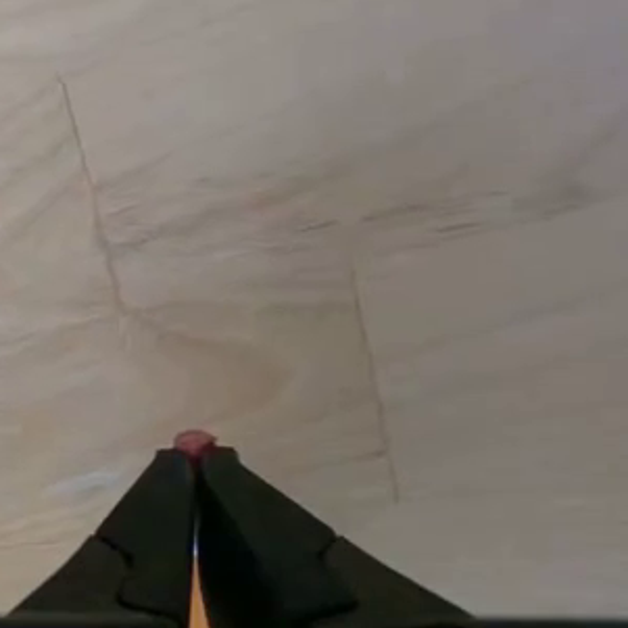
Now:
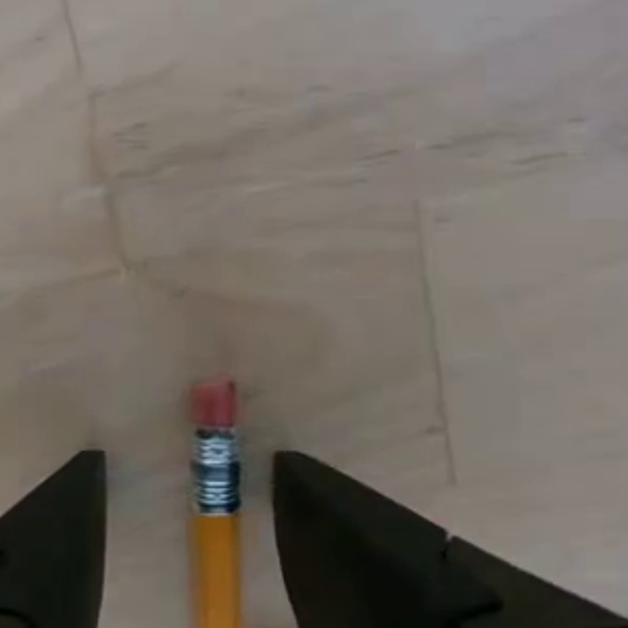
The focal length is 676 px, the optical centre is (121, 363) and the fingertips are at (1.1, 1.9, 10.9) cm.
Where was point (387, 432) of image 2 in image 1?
[338, 453]
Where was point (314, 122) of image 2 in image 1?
[263, 201]
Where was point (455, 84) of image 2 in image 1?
[379, 167]
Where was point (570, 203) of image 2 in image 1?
[487, 265]
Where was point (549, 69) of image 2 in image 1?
[460, 153]
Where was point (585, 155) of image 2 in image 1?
[498, 225]
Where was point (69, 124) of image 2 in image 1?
[79, 208]
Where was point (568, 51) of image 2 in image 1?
[475, 137]
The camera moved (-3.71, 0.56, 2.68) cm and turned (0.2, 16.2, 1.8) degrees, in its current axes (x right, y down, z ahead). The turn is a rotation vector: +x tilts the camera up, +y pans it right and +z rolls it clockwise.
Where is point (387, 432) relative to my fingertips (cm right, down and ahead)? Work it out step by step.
Match in image 1: (338, 453)
Lens distortion: small
Corrected for the turn = (338, 453) rotated by (-0.2, -16.2, -1.8) degrees = (143, 447)
Disparity in x = 143 - 387 = -244 px
Pixels from centre = 143 - 121 = 22 px
Depth = (focal length * move right - pixels from centre * move ahead) / disparity = (676 * (-3.71) - 22 * 2.68) / (-244) = (-2507.96 - 58.96) / (-244) = -2566.92 / (-244) = 10.5 cm
Right of the camera = (x - centre x) * depth / focal length = (387 - 121) * 10.5 / 676 = 4.1 cm
Down from the camera = (y - centre y) * depth / focal length = (432 - 363) * 10.5 / 676 = 1.1 cm
Offset = (right, down, depth) - fingertips = (4.1, 1.1, 10.5) - (1.1, 1.9, 10.9) = (3.0, -0.8, -0.4) cm
If I closed now, would that point be between the fingertips? maybe
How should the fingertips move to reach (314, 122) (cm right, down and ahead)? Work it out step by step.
Match in image 1: (263, 201)
Lens distortion: small
Corrected for the turn = (263, 201) rotated by (-0.2, -16.2, -1.8) degrees = (65, 205)
Disparity in x = 65 - 314 = -249 px
Pixels from centre = 65 - 121 = -56 px
Depth = (focal length * move right - pixels from centre * move ahead) / disparity = (676 * (-3.71) - (-56) * 2.68) / (-249) = (-2507.96 - (-150.08)) / (-249) = -2357.88 / (-249) = 9.5 cm
Right of the camera = (x - centre x) * depth / focal length = (314 - 121) * 9.5 / 676 = 2.7 cm
Down from the camera = (y - centre y) * depth / focal length = (122 - 363) * 9.5 / 676 = -3.4 cm
Offset = (right, down, depth) - fingertips = (2.7, -3.4, 9.5) - (1.1, 1.9, 10.9) = (1.6, -5.3, -1.4) cm
If I closed now, would that point be between the fingertips? no
